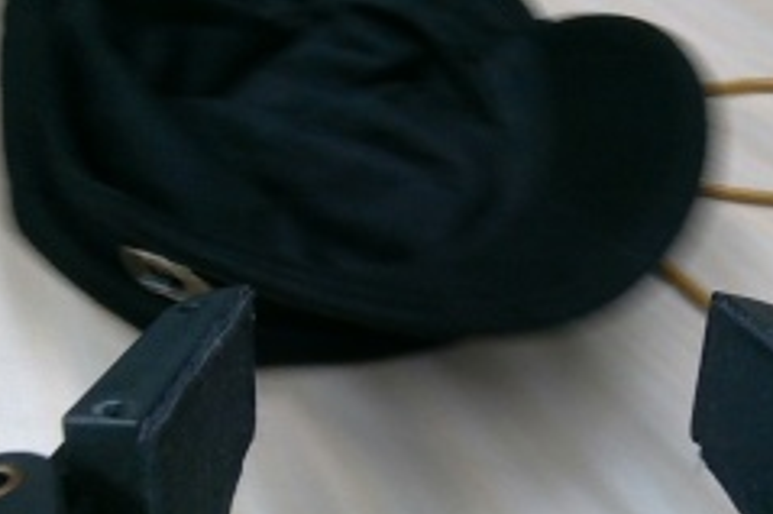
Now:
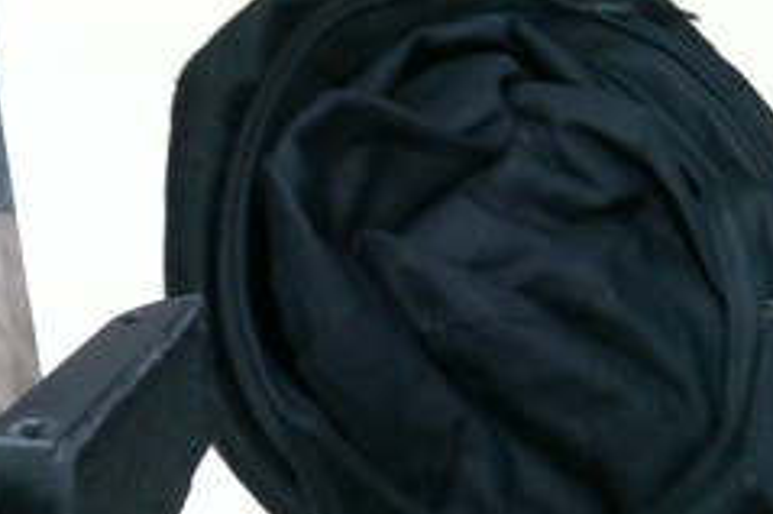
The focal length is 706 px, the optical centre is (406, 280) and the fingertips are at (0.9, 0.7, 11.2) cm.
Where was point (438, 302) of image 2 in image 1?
[245, 136]
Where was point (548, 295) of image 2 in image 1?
[345, 126]
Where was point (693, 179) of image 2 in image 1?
[461, 45]
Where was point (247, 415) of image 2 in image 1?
[68, 213]
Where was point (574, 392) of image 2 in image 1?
[370, 184]
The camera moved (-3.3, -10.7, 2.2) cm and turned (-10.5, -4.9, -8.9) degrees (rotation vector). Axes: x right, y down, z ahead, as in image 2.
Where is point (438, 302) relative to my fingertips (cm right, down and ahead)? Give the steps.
Same point in image 1: (245, 136)
Lens distortion: small
Corrected for the turn = (245, 136) rotated by (10.5, 4.9, 8.9) degrees = (335, -22)
Disparity in y = -22 − 302 = -324 px
Pixels from centre = -22 − 280 = -302 px
Depth = (focal length × move down − pixels from centre × move ahead) ÷ disparity = (706 × (-10.7) − (-302) × 2.2) ÷ (-324) = (-7554.2 − (-664.4)) ÷ (-324) = -6889.8 ÷ (-324) = 21.3 cm
Right of the camera = (x − centre x) × depth ÷ focal length = (438 − 406) × 21.3 ÷ 706 = 1.0 cm
Down from the camera = (y − centre y) × depth ÷ focal length = (302 − 280) × 21.3 ÷ 706 = 0.7 cm
From the fingertips = (right, down, depth) − fingertips = (1.0, 0.7, 21.3) − (0.9, 0.7, 11.2) = (0.1, 0.0, 10.1) cm
Would the fingertips close on that exact spot? no
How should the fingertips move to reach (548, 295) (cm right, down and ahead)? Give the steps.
Same point in image 1: (345, 126)
Lens distortion: small
Corrected for the turn = (345, 126) rotated by (10.5, 4.9, 8.9) degrees = (440, -19)
Disparity in y = -19 − 295 = -314 px
Pixels from centre = -19 − 280 = -299 px
Depth = (focal length × move down − pixels from centre × move ahead) ÷ disparity = (706 × (-10.7) − (-299) × 2.2) ÷ (-314) = (-7554.2 − (-657.8)) ÷ (-314) = -6896.4 ÷ (-314) = 22.0 cm
Right of the camera = (x − centre x) × depth ÷ focal length = (548 − 406) × 22.0 ÷ 706 = 4.4 cm
Down from the camera = (y − centre y) × depth ÷ focal length = (295 − 280) × 22.0 ÷ 706 = 0.5 cm
From the fingertips = (right, down, depth) − fingertips = (4.4, 0.5, 22.0) − (0.9, 0.7, 11.2) = (3.5, -0.2, 10.8) cm
Would the fingertips close on that exact spot? no
